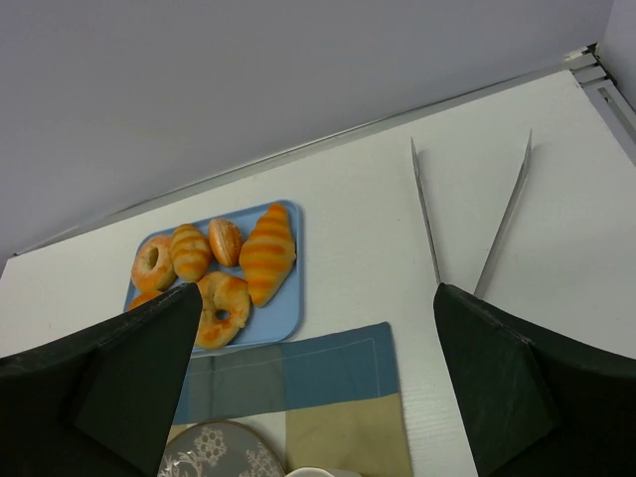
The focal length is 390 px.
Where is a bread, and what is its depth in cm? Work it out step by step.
Position in the image: (268, 252)
Opposite edges: (248, 289), (288, 221)
Span in pixels = √((288 - 248)² + (289 - 221)²) = 79 px
Real span ≈ 11.3 cm
Depth = focal length × real span / span in pixels = 390 × 11.3 / 79 = 55.8 cm
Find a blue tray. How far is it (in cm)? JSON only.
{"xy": [272, 322], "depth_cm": 51.8}
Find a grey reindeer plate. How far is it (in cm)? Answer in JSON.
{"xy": [220, 447], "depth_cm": 45.2}
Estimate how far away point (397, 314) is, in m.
0.46
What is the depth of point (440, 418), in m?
0.39
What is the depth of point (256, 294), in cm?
52.2
